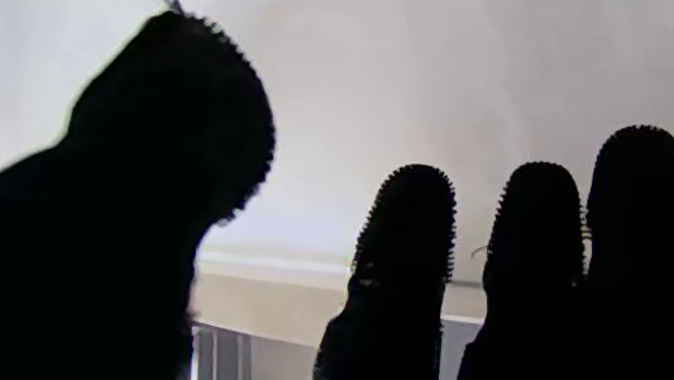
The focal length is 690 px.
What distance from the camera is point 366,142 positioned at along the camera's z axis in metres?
0.30

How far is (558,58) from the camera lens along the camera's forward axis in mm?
232

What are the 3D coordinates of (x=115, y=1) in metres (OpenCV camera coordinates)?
(-0.120, -0.107, 0.422)

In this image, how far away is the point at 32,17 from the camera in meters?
0.48

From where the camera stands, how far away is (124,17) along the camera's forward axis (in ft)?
1.37

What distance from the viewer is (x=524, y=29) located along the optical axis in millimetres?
242

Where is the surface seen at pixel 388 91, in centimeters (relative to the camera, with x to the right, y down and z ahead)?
(2.3, -4.1, 29.0)

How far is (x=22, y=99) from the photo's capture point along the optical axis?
19.51 inches

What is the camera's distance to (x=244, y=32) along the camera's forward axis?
0.35 metres

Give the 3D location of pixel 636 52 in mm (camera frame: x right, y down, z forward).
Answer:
(98, -45, 210)

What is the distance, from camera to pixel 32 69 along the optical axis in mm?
486

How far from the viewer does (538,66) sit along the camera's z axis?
0.783 ft
